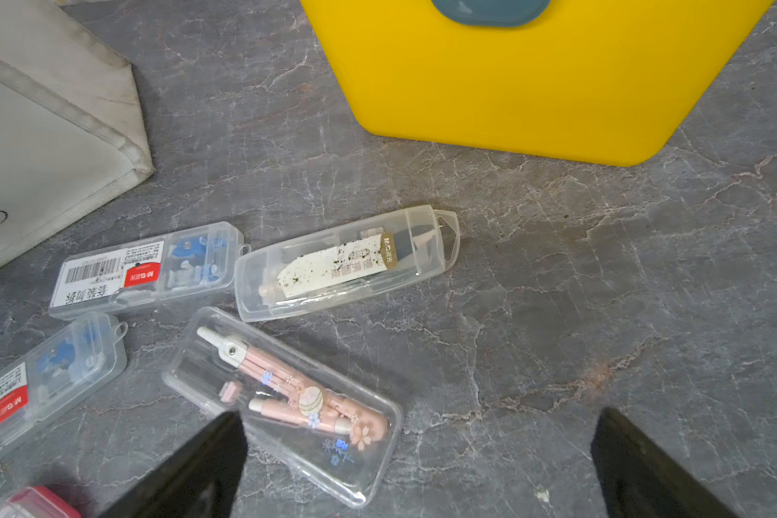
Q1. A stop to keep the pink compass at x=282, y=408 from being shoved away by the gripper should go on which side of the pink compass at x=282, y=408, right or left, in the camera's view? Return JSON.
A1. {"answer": "left"}

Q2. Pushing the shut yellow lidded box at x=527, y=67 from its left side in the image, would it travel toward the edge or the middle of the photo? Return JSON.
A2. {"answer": "the edge"}

